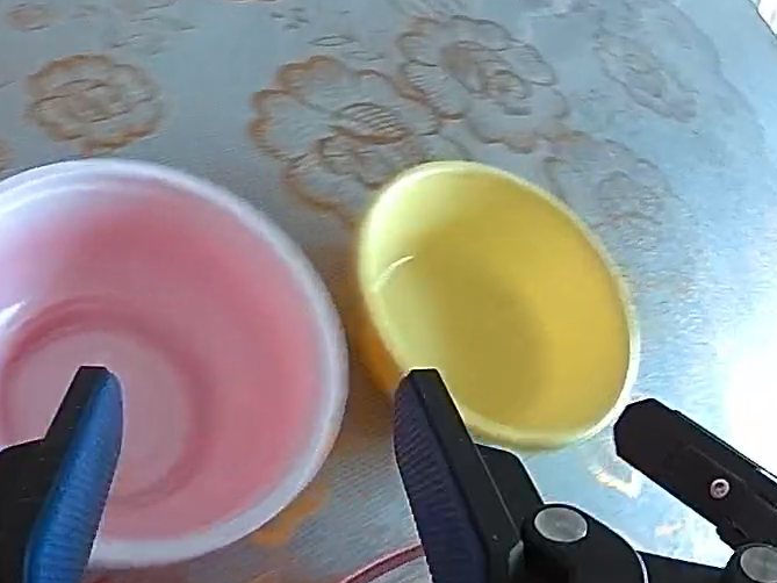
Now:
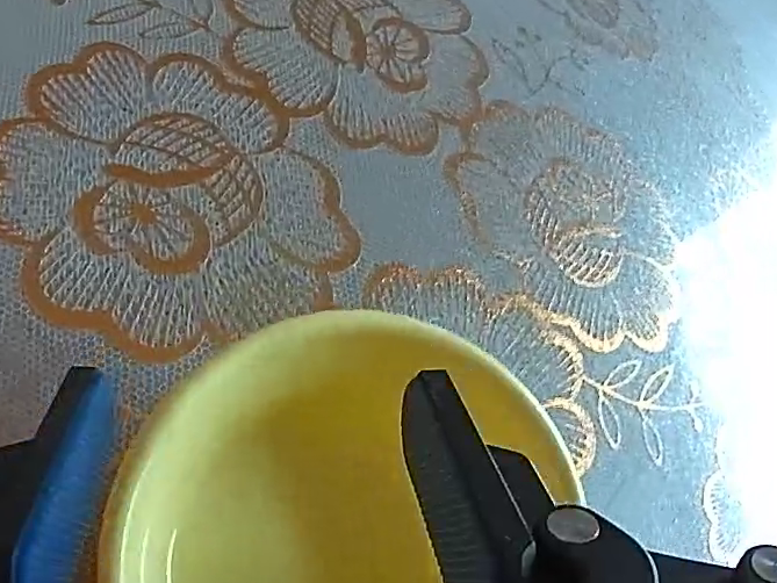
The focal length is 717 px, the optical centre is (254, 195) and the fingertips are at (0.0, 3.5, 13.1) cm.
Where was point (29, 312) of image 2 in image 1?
[290, 197]
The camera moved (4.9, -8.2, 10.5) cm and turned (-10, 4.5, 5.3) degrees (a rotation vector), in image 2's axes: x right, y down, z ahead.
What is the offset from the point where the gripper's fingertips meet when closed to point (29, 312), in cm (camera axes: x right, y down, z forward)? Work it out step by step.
Match in image 1: (290, 197)
Lens distortion: small
Corrected for the turn = (290, 197) rotated by (10, -4.5, -5.3) degrees = (228, 70)
Parallax in y = 70 - 312 = -242 px
Pixels from centre = 70 - 195 = -125 px
Depth = (focal length * move down - pixels from centre * move ahead) / parallax = (717 * (-8.2) - (-125) * 10.5) / (-242) = (-5879.4 - (-1312.5)) / (-242) = -4566.9 / (-242) = 18.9 cm
Right of the camera: about -6.2 cm
Down from the camera: about 3.2 cm
Offset = (right, down, depth) - fingertips = (-6.2, 3.2, 18.9) - (0.0, 3.5, 13.1) = (-6.2, -0.3, 5.8) cm
Would closing now pinch that exact spot? no
